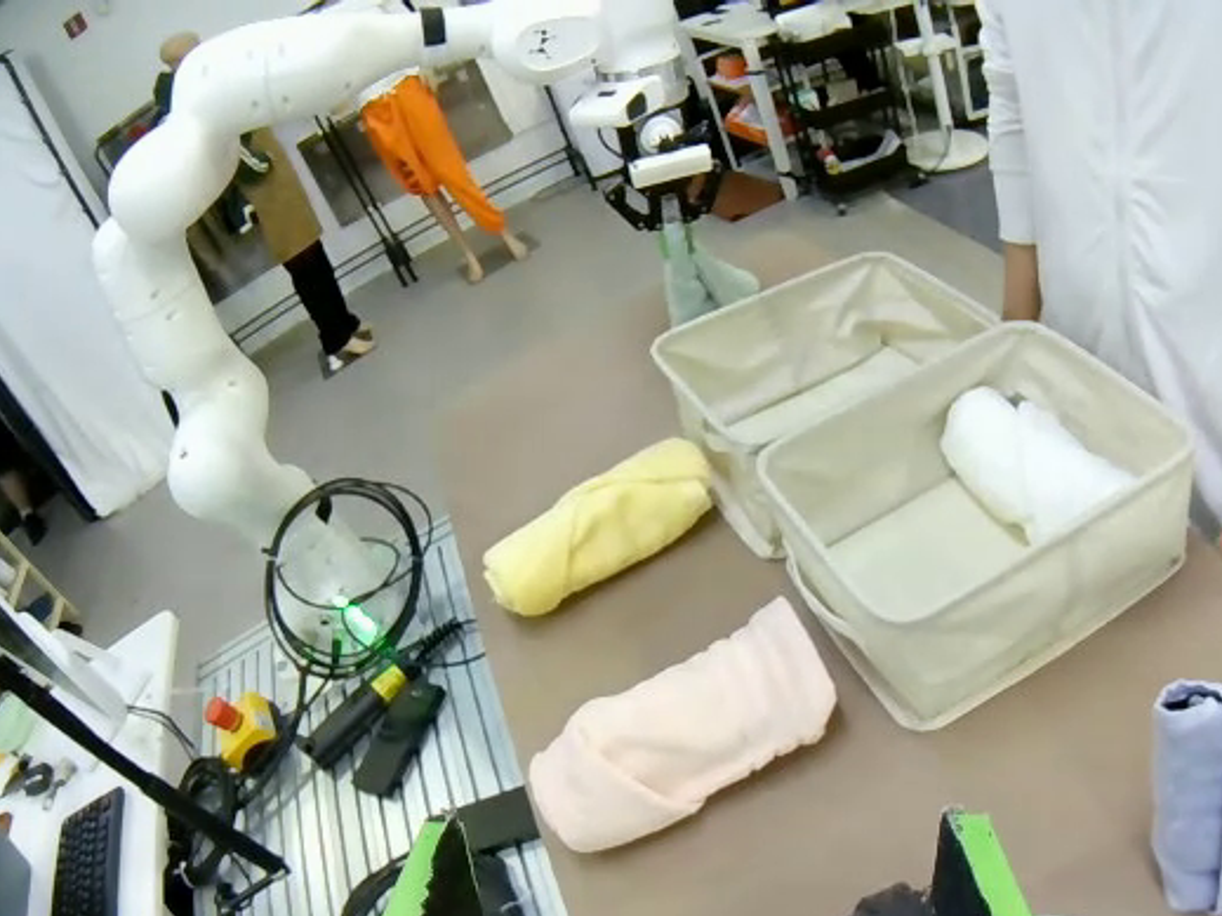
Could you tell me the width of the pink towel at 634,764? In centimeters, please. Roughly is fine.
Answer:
9 centimeters
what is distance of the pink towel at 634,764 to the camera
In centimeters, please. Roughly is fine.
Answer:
59 centimeters
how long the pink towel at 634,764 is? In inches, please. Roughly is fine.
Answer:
9 inches
